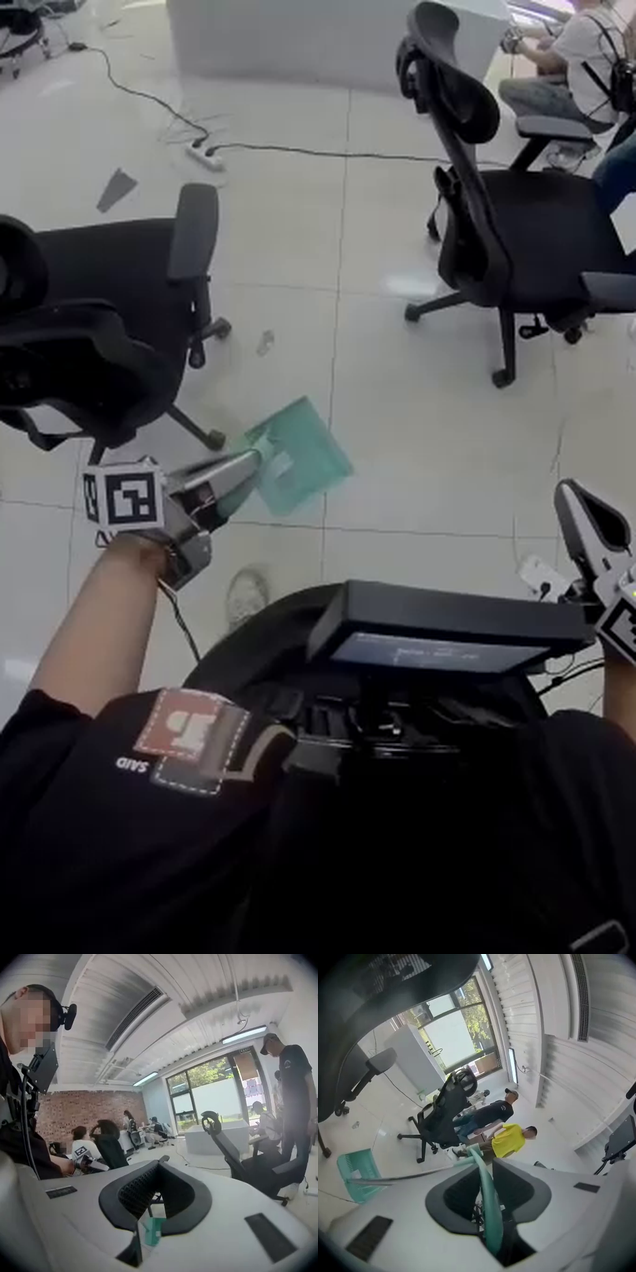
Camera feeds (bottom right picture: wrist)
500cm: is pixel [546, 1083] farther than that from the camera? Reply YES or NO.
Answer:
NO
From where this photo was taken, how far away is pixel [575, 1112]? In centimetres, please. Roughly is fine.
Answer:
about 219cm
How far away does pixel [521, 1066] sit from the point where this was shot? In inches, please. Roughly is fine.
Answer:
about 162in
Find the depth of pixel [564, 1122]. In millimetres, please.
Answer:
about 2933mm
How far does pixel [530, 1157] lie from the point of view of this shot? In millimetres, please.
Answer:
about 3249mm
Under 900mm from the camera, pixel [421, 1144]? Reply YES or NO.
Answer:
NO
